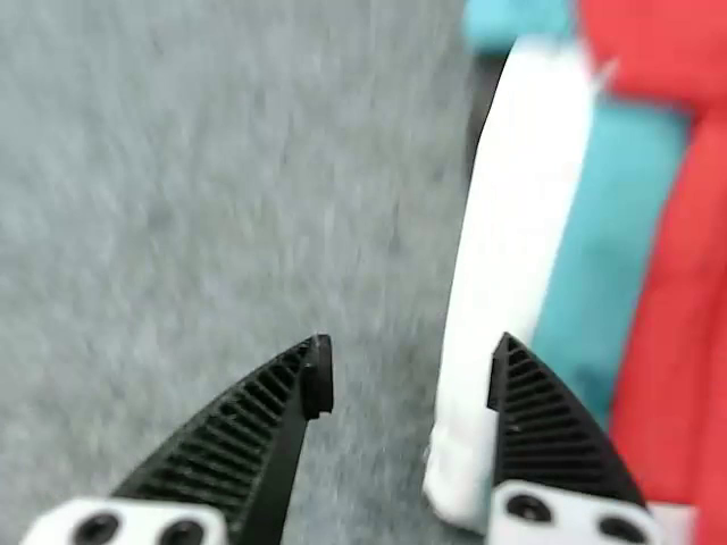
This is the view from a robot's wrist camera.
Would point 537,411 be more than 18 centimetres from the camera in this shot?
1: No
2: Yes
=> 1
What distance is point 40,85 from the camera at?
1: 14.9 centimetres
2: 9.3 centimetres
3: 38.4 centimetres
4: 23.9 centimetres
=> 4
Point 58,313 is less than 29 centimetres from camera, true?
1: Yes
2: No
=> 1
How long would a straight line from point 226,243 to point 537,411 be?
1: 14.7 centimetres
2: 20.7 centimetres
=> 1
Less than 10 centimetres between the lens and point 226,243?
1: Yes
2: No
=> 2
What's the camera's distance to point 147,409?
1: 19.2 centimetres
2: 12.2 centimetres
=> 1
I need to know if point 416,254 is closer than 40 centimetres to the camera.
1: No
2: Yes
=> 2
